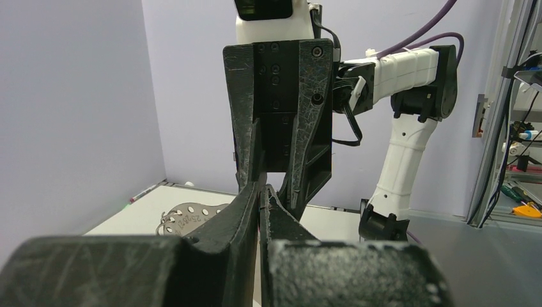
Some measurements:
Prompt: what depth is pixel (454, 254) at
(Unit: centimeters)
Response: approx. 63.9 centimeters

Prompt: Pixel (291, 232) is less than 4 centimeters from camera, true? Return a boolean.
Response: false

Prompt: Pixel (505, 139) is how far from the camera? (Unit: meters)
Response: approx. 0.664 meters

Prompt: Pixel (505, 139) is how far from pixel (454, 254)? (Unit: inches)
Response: approx. 12.0 inches

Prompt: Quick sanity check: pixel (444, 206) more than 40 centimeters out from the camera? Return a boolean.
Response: true

